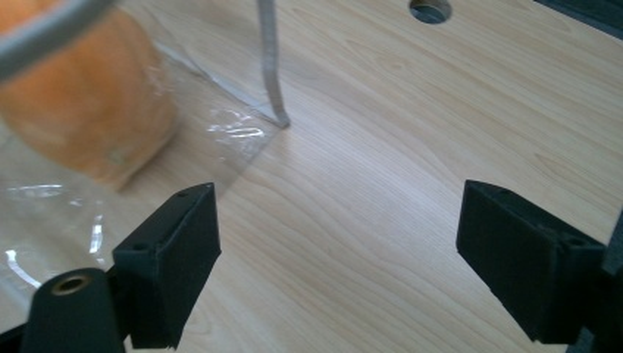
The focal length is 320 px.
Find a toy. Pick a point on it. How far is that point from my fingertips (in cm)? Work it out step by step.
Where the fingertips would meet: at (336, 195), depth: about 11.2 cm
Toy: at (88, 111), depth: about 21.3 cm
Forward = object depth - fingertip depth = 21.3 - 11.2 = 10.1 cm
Right of the fingertips: about -15.8 cm
Down from the fingertips: about -5.0 cm
Distance = sqrt(forward^2 + right^2 + down^2) = sqrt(10.1^2 + (-15.8)^2 + (-5.0)^2) = 19.4 cm
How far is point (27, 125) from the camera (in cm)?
20.9
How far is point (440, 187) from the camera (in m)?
0.283
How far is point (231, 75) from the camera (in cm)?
32.7
